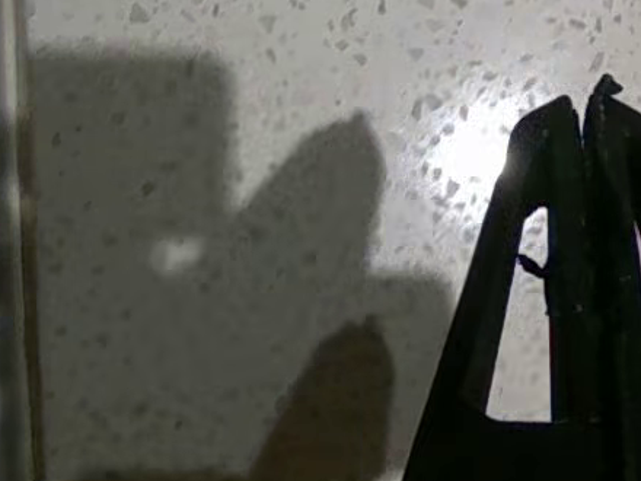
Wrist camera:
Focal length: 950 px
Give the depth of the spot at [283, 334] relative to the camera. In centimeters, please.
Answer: Looks like 25.6 centimeters.
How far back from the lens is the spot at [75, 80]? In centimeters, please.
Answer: I'd estimate 25.2 centimeters.
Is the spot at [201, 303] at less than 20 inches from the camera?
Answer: yes
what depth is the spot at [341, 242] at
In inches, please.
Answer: About 10.0 inches from the camera.
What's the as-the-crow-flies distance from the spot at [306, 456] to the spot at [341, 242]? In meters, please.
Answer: Approximately 0.057 meters.
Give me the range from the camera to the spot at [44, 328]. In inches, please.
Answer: 10.1 inches, roughly.
